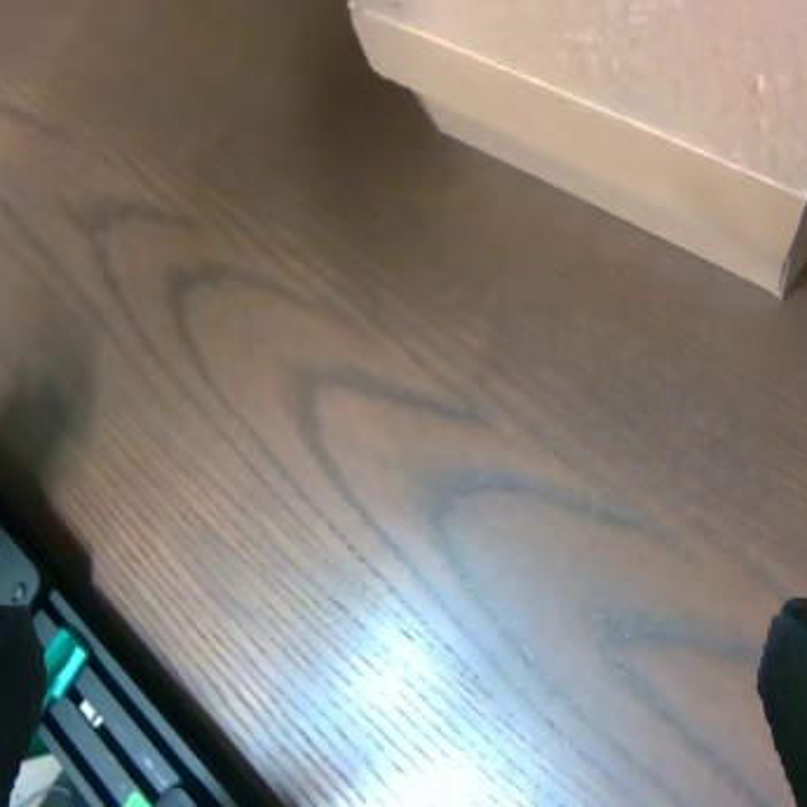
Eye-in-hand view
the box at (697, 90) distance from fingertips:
221 mm
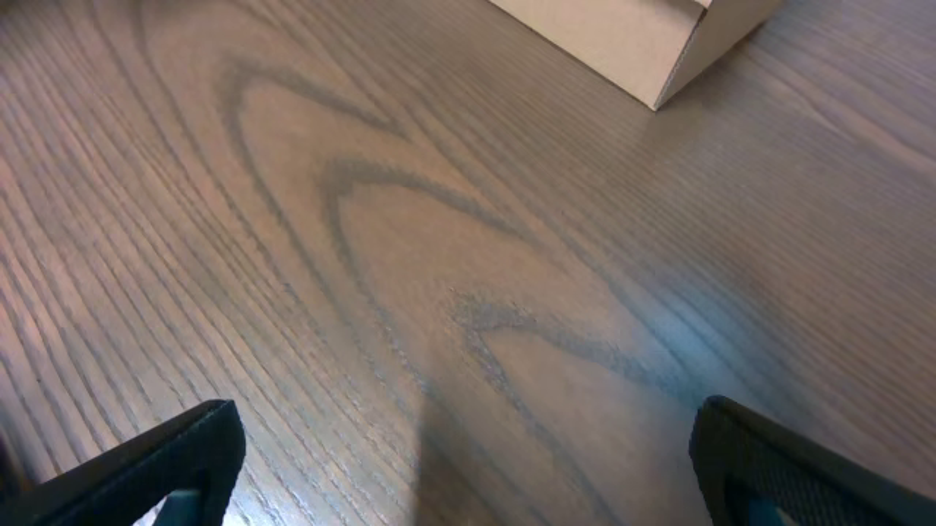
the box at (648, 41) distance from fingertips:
217 mm
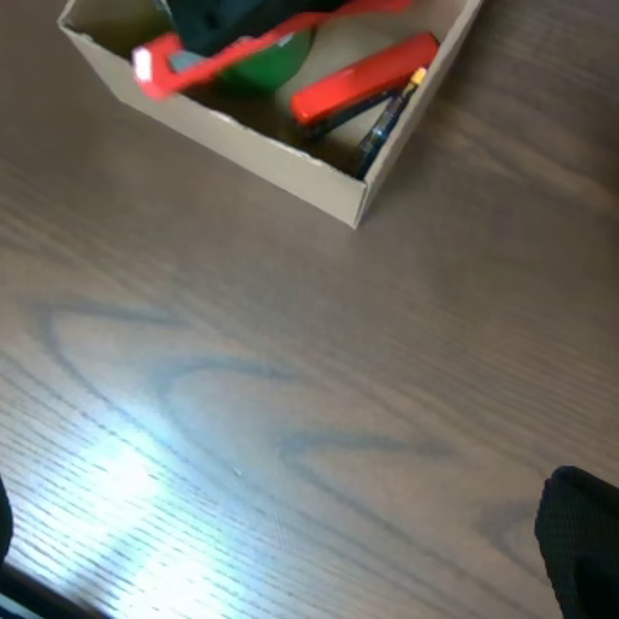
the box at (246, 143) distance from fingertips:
249 mm
